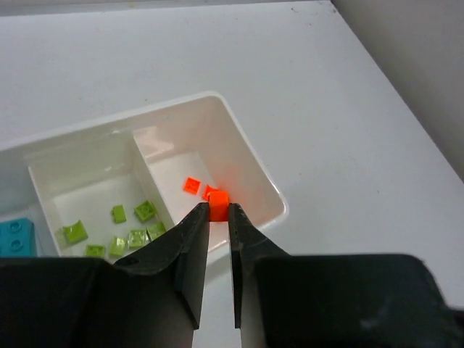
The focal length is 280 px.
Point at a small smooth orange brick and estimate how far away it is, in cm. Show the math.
Position in the image: (218, 199)
Edge pixels: (218, 191), (218, 221)
Apparent span = 221 - 191 = 30 px
Actual span ≈ 1.6 cm
Depth = focal length · actual span / apparent span = 280 · 1.6 / 30 = 14.9 cm
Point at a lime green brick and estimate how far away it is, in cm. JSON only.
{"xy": [75, 232], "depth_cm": 26.3}
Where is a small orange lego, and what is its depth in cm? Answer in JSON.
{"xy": [192, 184], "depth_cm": 32.6}
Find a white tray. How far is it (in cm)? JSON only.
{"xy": [63, 177], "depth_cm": 26.0}
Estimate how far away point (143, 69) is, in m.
0.377
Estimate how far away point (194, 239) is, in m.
0.094
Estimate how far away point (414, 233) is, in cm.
39.4
